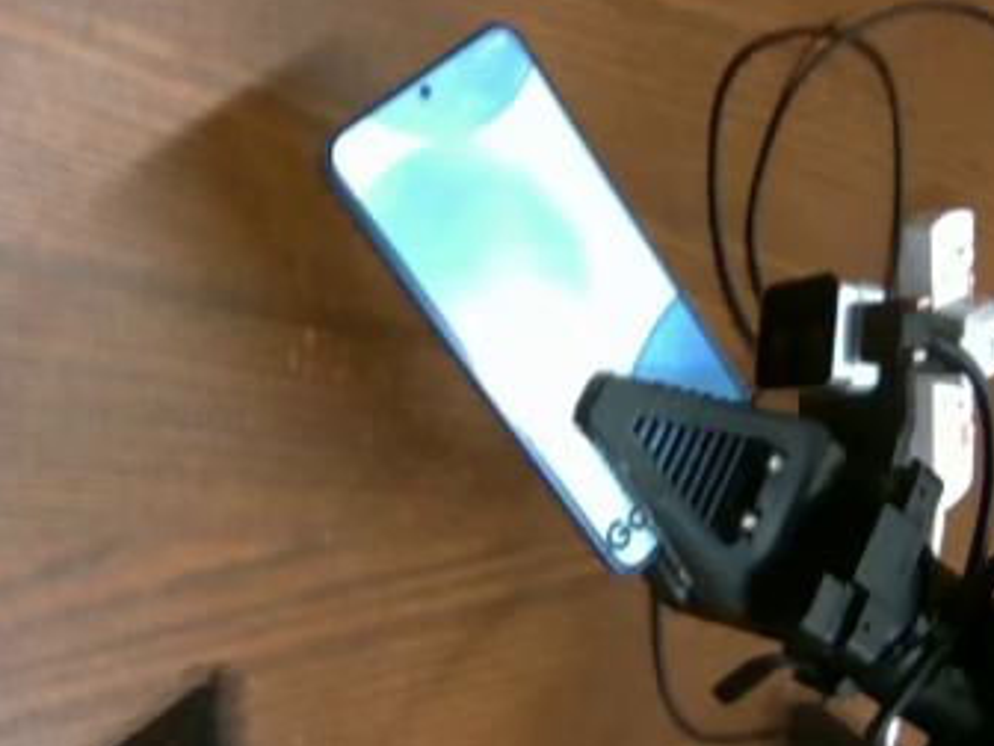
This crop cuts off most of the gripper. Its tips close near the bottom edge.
distance camera to the phone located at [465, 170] (cm)	27.1
TCP correction for the phone (cm; use signs: + is right and up)	[-1.4, +1.1]
